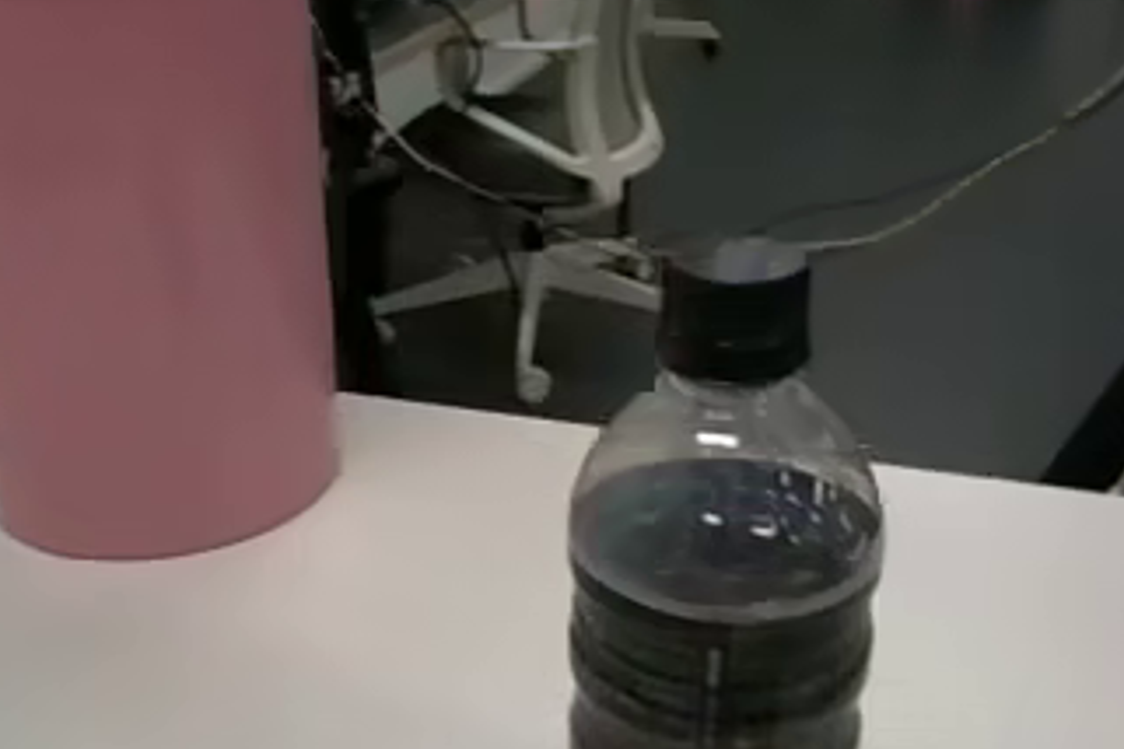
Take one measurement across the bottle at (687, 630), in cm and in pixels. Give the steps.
Real size ≈ 6.6 cm
Edge pixels: (569, 630), (873, 630)
Size in the image = 873 − 569 = 304 px
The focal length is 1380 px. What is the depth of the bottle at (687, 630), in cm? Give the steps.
Distance = focal length × real size ÷ size in the image = 1380 × 6.6 ÷ 304 = 30.0 cm
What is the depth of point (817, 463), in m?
0.279
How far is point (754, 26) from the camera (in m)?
5.488
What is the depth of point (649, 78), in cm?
476.7
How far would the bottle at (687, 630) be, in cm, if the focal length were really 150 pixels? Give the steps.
Distance = focal length × real size ÷ size in the image = 150 × 6.6 ÷ 304 = 3.3 cm
